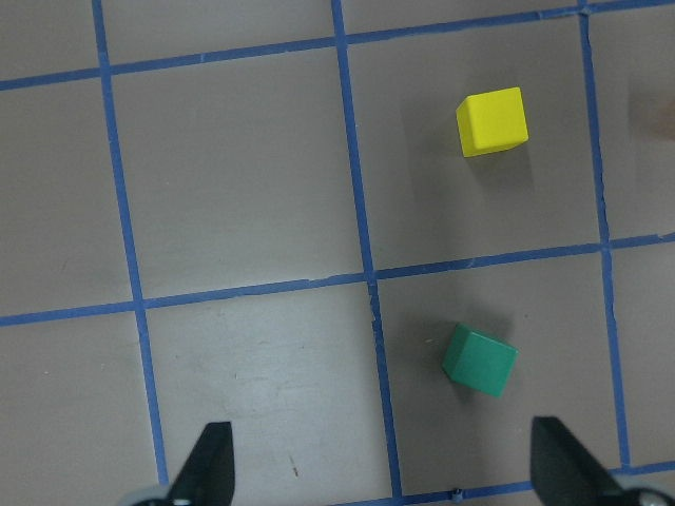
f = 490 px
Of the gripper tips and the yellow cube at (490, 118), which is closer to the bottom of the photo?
the gripper tips
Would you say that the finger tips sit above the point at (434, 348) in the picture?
no
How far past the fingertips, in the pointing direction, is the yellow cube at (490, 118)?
306 mm
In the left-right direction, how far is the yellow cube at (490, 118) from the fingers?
right 123 mm
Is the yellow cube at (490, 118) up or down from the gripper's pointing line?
up
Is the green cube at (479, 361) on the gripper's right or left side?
right
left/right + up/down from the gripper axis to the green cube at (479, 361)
right 114 mm / down 74 mm
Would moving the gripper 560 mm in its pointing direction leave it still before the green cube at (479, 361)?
no
